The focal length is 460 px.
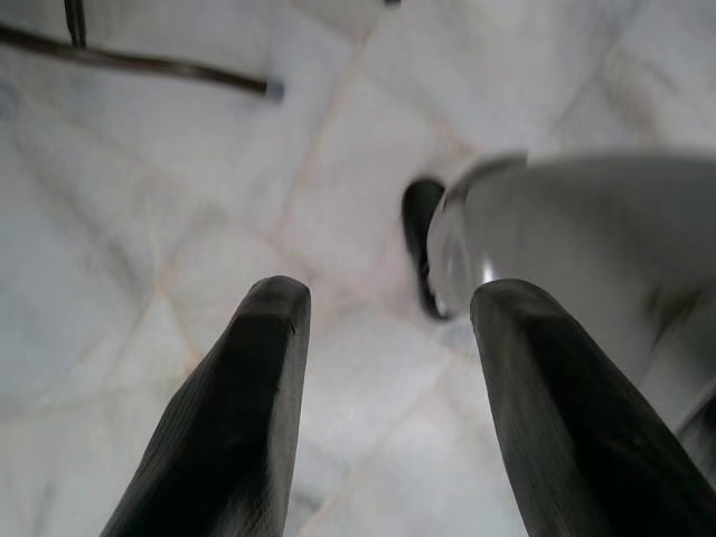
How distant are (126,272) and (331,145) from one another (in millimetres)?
344

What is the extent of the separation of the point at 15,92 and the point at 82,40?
22.7 centimetres

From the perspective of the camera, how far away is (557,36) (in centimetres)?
60.0

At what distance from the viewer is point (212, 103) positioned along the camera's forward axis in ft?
2.033

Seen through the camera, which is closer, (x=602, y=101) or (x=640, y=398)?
(x=640, y=398)

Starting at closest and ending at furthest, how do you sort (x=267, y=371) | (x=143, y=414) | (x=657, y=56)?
(x=267, y=371), (x=657, y=56), (x=143, y=414)

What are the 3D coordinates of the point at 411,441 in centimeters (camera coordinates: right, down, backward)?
(7.0, 24.4, -64.8)

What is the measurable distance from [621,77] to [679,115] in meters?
0.094

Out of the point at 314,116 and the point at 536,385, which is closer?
the point at 536,385

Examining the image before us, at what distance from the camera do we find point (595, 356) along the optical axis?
0.067 metres

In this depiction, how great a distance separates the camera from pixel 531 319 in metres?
0.076

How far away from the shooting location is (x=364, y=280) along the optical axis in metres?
0.631

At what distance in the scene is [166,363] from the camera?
2.161 feet

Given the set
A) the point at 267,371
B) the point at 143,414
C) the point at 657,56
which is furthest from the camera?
the point at 143,414

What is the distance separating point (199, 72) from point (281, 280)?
1.718ft

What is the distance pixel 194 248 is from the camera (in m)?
0.641

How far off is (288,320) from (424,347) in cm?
57.6

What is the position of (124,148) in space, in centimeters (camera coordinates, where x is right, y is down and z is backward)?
(-33.3, -17.1, -63.3)

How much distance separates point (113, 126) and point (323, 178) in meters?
0.305

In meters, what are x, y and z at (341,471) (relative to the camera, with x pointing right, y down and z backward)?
(-0.030, 0.291, -0.658)

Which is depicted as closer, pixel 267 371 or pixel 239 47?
pixel 267 371

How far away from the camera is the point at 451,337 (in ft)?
2.072

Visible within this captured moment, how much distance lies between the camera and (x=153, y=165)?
24.92 inches
